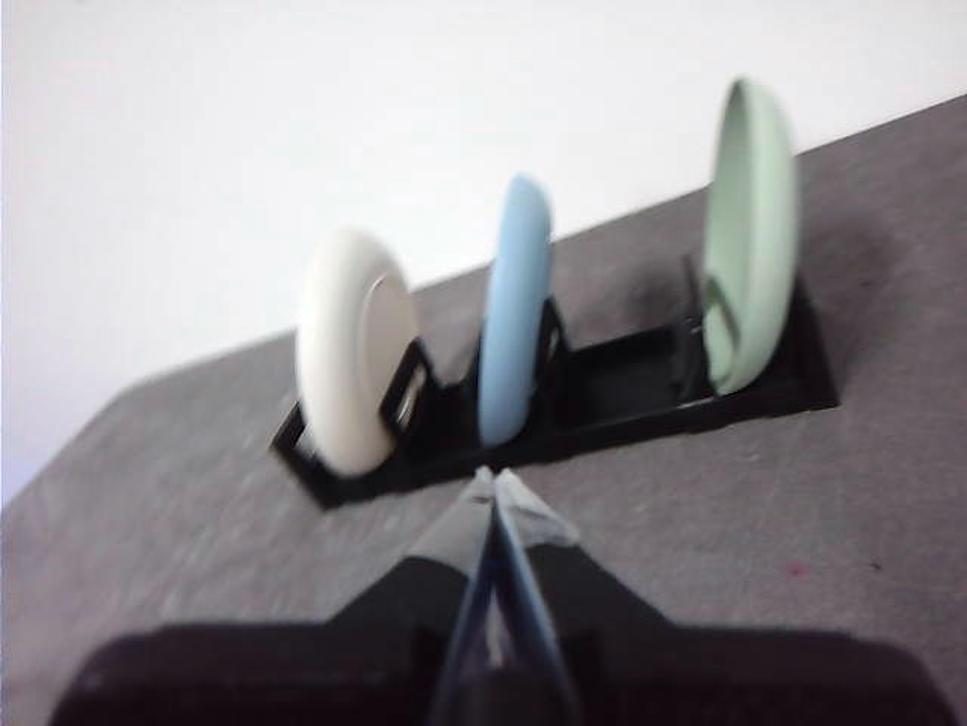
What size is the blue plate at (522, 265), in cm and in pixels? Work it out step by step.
Physical size: about 17.6 cm
Opposite edges: (493, 444), (535, 185)
Size in the image = sqrt((535 - 493)^2 + (444 - 185)^2) = 262 px
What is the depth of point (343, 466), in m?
0.503
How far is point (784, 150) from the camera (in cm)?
34.4
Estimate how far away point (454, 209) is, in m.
0.820
